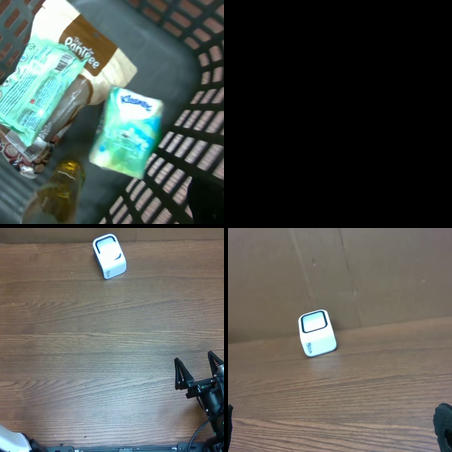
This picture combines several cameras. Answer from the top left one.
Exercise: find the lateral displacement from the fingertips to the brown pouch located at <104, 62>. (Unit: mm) 20 mm right
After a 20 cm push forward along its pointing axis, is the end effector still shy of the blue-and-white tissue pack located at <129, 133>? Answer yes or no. No
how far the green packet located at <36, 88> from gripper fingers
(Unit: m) Around 0.167 m
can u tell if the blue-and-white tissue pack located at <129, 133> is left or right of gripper Right
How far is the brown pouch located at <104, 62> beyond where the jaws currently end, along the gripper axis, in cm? Around 19.4 cm
